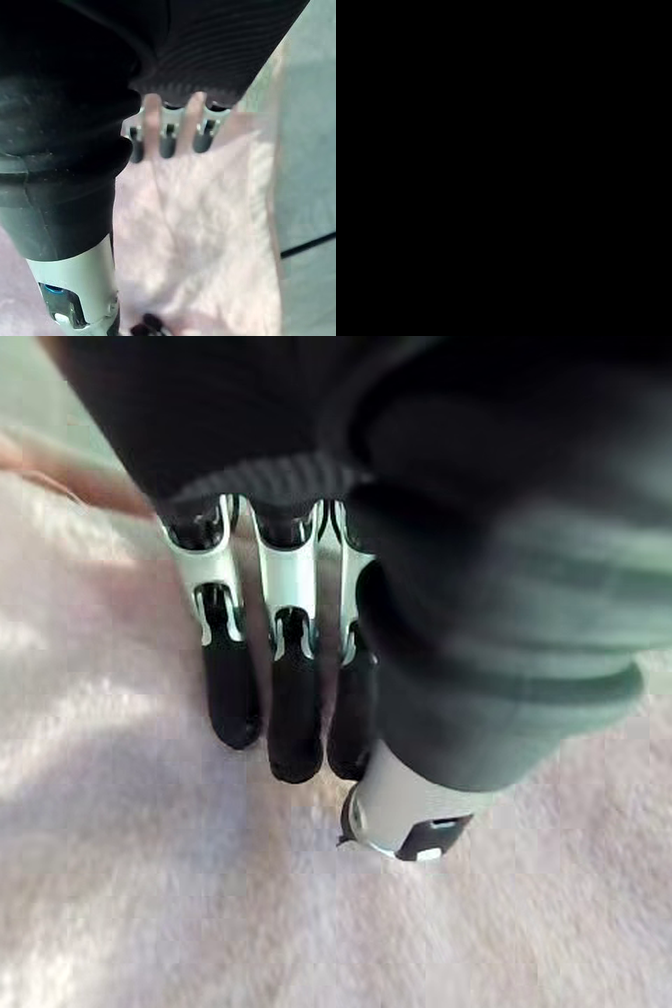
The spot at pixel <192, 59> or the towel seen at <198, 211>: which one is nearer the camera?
The spot at pixel <192, 59>.
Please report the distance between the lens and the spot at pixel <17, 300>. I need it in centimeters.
25.9 cm.
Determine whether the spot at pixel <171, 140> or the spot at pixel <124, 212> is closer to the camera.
The spot at pixel <171, 140>.
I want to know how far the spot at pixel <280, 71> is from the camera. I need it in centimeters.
26.5 cm.
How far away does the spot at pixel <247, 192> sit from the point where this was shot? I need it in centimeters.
29.4 cm.
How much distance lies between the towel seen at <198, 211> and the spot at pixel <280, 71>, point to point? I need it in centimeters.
19.6 cm.
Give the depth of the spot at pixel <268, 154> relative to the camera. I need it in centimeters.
28.9 cm.
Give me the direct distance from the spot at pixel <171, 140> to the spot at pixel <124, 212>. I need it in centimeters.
11.9 cm.
